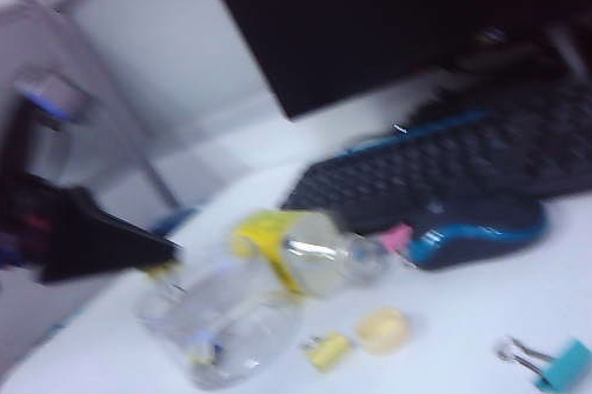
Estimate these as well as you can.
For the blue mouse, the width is 0.043 meters.
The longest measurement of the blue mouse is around 0.089 meters.
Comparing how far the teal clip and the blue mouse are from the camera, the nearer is the teal clip.
